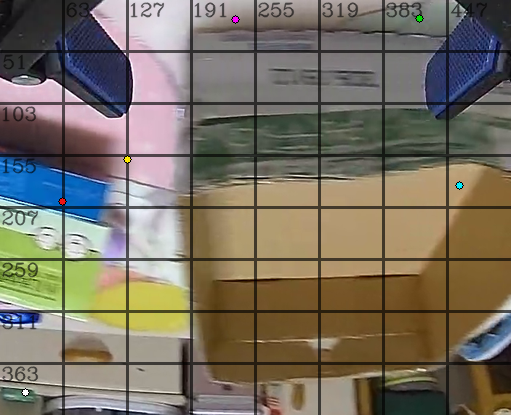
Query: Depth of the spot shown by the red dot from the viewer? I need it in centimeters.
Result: 30 centimeters
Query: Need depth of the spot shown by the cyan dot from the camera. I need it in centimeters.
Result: 37 centimeters
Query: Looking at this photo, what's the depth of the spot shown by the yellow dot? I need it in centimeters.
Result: 34 centimeters
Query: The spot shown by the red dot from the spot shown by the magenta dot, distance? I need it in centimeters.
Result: 14 centimeters
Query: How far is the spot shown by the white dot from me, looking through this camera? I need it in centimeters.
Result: 121 centimeters
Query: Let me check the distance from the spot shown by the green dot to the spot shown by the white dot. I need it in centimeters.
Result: 128 centimeters
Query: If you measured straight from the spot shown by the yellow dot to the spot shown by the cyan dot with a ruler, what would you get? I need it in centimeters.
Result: 23 centimeters
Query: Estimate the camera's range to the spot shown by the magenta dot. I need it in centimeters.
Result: 26 centimeters
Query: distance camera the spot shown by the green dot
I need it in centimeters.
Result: 26 centimeters
